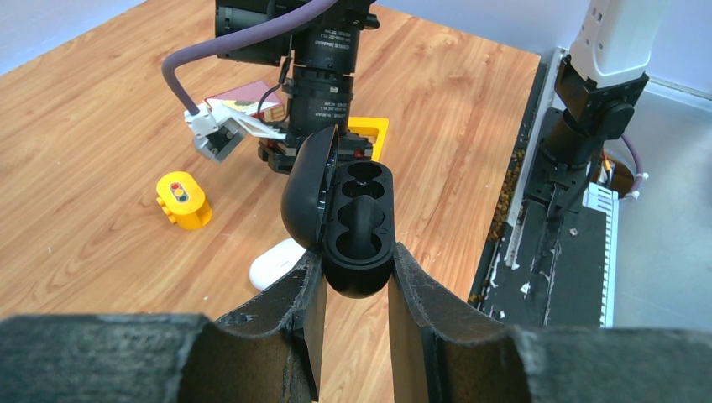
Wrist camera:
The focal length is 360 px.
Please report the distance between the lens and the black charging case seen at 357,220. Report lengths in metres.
0.12

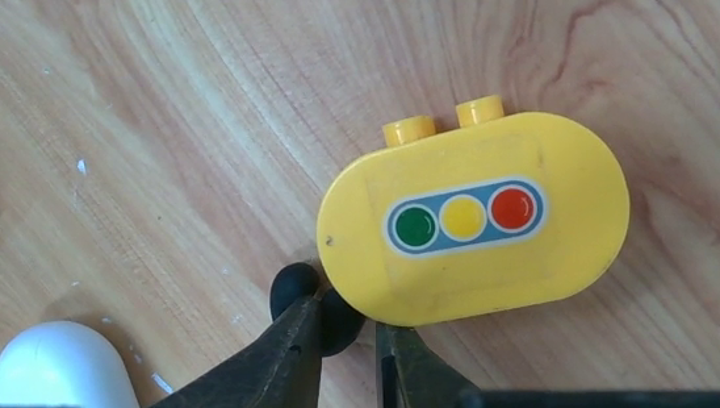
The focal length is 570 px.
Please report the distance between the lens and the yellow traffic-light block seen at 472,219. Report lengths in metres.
0.11

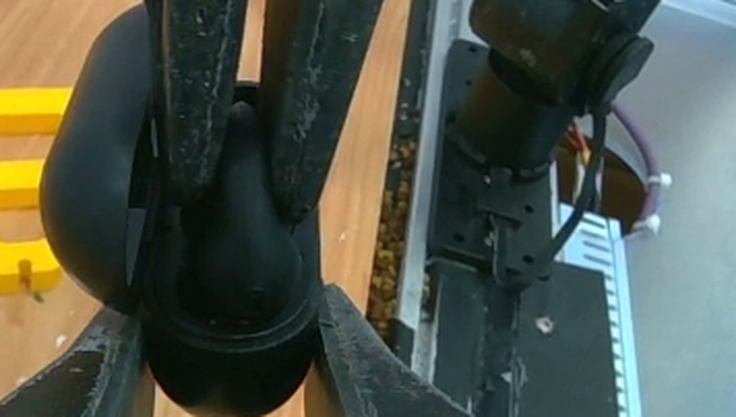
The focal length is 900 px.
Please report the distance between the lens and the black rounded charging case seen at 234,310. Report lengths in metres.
0.11

